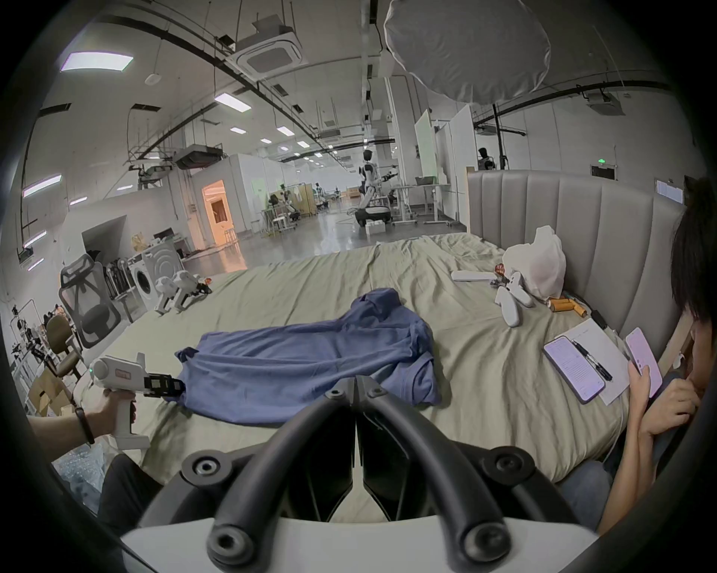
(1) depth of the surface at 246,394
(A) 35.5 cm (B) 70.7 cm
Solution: A
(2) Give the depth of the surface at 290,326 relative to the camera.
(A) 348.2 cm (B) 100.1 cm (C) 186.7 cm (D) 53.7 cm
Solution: D
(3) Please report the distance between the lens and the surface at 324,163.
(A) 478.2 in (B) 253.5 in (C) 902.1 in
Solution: B
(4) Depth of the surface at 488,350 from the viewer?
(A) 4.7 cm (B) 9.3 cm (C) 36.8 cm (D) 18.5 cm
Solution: C
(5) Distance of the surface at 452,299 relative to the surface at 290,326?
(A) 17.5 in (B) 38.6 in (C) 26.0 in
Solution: A
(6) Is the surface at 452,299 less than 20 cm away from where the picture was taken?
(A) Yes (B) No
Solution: B
